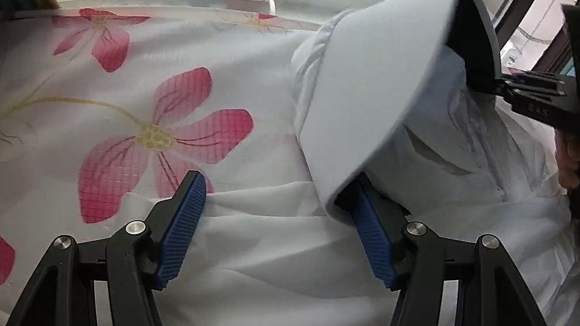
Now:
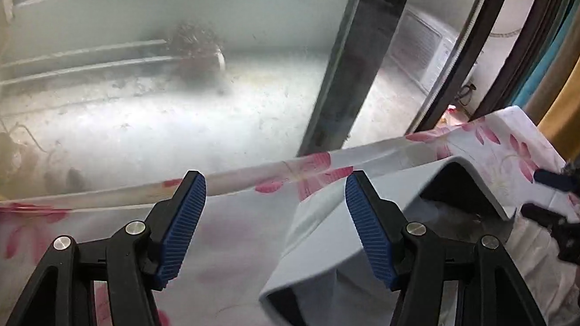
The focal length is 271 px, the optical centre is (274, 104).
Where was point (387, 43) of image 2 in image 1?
out of view
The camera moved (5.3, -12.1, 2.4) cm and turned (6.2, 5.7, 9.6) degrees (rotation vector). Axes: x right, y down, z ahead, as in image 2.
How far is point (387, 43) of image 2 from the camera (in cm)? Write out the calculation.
Same point in image 1: out of view, so can't triangulate
Depth by eye ≈ 32.1 cm
